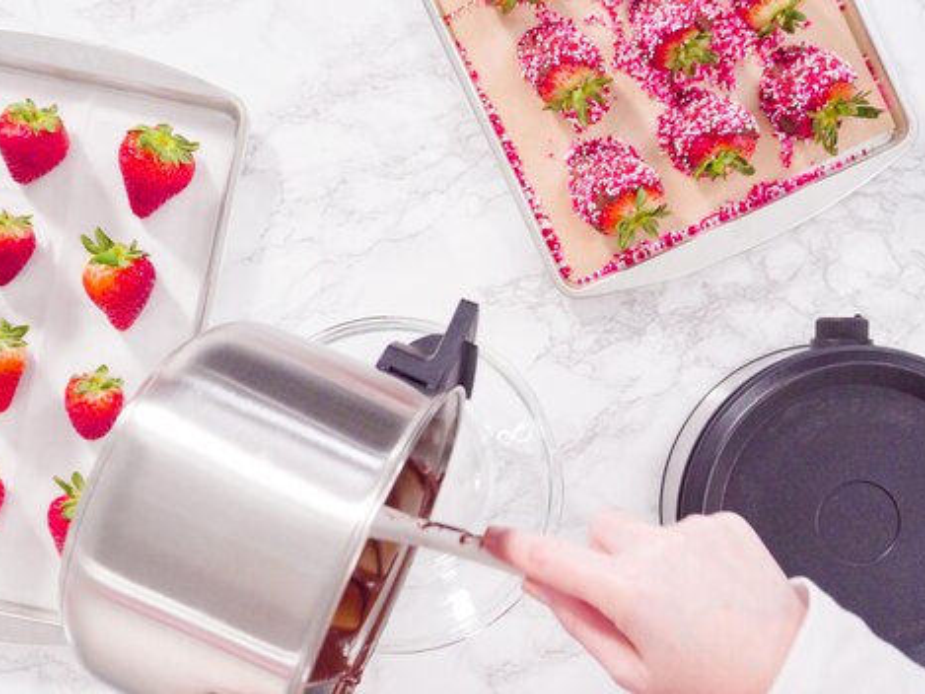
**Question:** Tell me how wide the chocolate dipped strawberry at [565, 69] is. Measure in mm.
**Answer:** 39mm

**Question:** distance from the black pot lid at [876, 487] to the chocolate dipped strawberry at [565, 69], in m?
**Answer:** 0.271m

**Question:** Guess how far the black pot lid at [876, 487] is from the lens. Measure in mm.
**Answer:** 927mm

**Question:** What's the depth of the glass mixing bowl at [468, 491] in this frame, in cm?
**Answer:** 95.3cm

